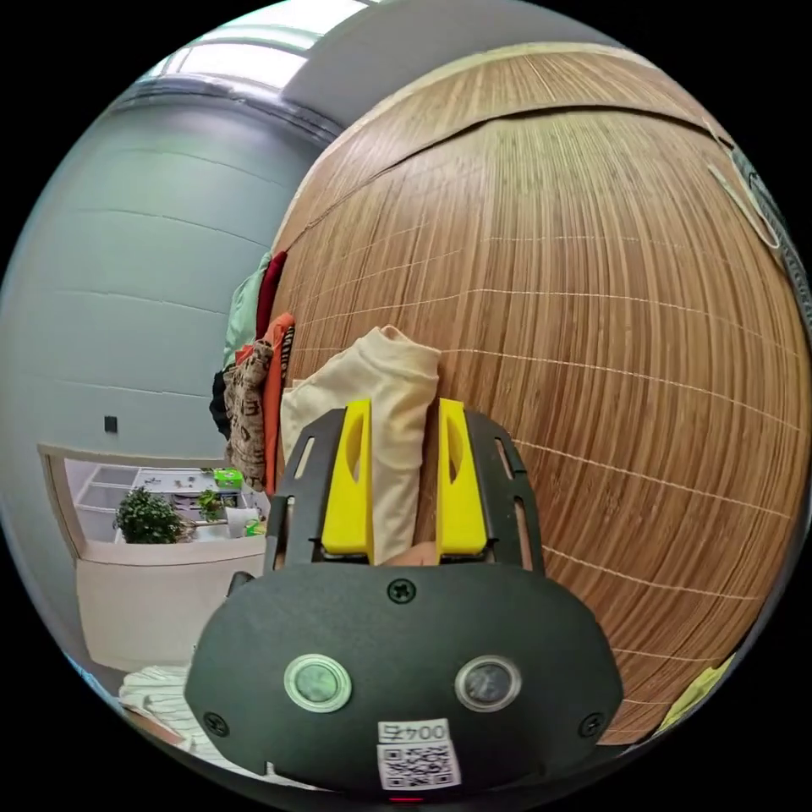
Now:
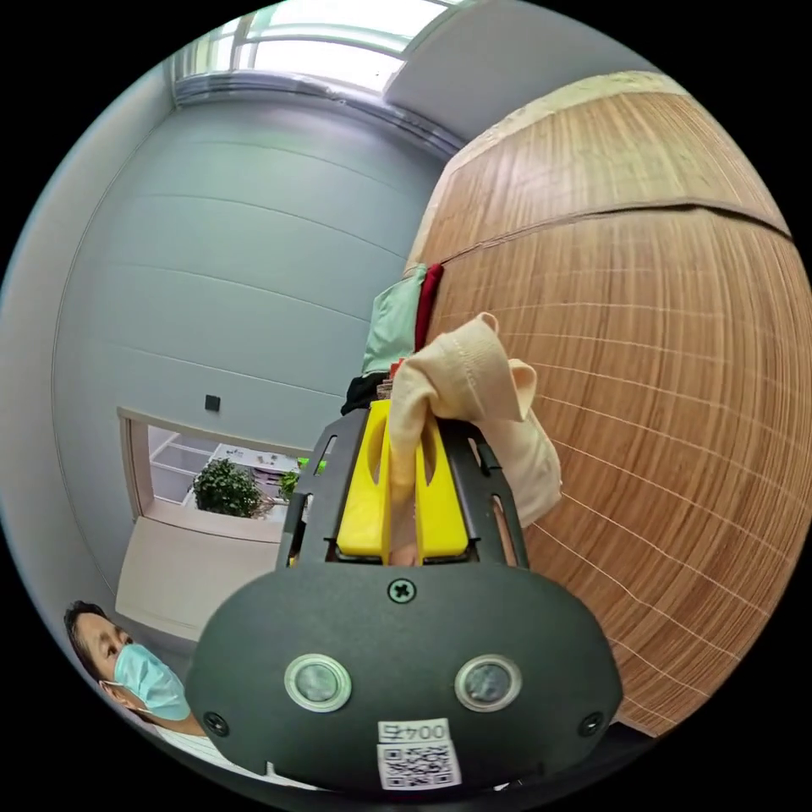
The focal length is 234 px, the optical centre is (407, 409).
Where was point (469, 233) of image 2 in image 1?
[308, 216]
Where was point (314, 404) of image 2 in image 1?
[204, 412]
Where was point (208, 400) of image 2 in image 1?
[107, 421]
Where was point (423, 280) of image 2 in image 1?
[266, 268]
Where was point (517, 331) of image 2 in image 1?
[313, 294]
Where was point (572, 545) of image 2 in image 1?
hidden
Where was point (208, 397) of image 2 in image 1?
[106, 419]
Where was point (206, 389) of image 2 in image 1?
[104, 410]
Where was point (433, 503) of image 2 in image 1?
moved
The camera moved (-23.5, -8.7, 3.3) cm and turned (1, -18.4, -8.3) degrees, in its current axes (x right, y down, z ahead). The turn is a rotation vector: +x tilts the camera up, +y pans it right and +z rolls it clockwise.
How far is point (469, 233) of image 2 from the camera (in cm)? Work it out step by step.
Same point in image 1: (308, 216)
Lens distortion: too large to triangulate
Depth by eye ≈ 61.6 cm
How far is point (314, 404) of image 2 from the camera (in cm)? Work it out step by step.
Same point in image 1: (204, 412)
Lens distortion: too large to triangulate
Depth by eye ≈ 150.5 cm
